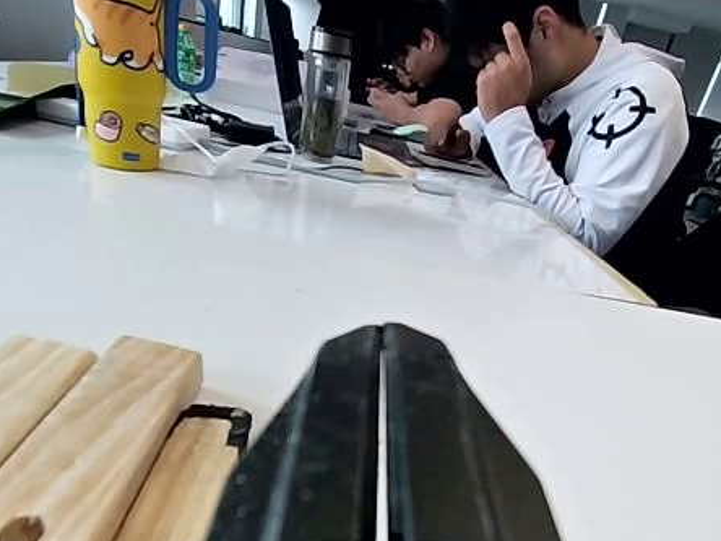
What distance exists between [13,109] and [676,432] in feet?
2.523

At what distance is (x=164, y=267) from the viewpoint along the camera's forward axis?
326mm

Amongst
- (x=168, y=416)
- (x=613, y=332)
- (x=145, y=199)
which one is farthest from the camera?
(x=145, y=199)

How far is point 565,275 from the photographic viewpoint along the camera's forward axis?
0.485 metres

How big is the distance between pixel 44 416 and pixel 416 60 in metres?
1.603

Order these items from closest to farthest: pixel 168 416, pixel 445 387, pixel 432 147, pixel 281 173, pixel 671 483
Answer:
pixel 445 387, pixel 168 416, pixel 671 483, pixel 281 173, pixel 432 147

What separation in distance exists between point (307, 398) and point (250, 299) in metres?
0.240

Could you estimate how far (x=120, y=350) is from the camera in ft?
0.636

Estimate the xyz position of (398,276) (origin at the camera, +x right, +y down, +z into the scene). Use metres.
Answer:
(0.030, 0.005, 0.389)

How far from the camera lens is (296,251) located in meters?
0.402

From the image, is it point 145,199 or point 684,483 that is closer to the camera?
point 684,483

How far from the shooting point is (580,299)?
419 mm

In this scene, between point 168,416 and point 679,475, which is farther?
point 679,475

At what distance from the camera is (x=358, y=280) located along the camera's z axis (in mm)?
365

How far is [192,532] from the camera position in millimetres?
131

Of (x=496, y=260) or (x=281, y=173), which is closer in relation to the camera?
(x=496, y=260)

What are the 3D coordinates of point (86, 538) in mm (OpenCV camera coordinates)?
(-68, 66, 118)

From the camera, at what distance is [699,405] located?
0.915 ft

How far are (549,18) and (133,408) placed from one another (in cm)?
89.5

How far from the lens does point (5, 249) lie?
1.007 feet

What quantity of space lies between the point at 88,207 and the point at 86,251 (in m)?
0.100

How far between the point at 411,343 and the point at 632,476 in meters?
0.181

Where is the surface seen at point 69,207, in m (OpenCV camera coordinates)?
(-0.228, -0.048, 0.401)
